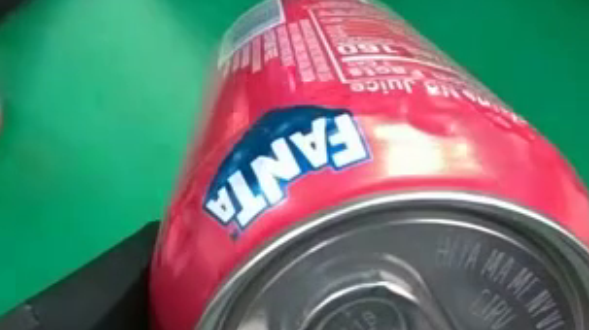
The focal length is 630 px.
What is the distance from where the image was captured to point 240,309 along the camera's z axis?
6.9 cm

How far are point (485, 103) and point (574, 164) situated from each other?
9.62 inches

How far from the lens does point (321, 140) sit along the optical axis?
71 millimetres

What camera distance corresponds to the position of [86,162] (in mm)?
412

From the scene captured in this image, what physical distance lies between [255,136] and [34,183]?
38.3 cm

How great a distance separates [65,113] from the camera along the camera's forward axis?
1.437 ft

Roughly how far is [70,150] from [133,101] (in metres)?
0.05

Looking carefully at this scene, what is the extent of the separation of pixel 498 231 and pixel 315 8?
0.227 feet

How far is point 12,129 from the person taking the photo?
1.480 ft

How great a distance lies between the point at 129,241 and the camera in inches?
3.79

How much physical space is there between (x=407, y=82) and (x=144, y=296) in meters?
0.04

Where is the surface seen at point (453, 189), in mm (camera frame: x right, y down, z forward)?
(17, 2, 65)

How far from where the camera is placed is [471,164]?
68 millimetres

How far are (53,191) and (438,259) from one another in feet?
1.26

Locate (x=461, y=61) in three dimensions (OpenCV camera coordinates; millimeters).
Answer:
(92, -57, 341)

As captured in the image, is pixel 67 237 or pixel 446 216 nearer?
pixel 446 216

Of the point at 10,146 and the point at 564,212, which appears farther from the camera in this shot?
the point at 10,146

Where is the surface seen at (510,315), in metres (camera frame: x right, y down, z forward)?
(0.025, 0.017, 0.072)

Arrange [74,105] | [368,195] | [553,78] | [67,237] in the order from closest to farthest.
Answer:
[368,195] → [553,78] → [67,237] → [74,105]

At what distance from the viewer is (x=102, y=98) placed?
431 mm

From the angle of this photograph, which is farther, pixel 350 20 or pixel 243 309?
pixel 350 20

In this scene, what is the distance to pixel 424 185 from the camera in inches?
2.56

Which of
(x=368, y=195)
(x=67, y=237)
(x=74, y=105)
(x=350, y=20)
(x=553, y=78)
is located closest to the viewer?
(x=368, y=195)
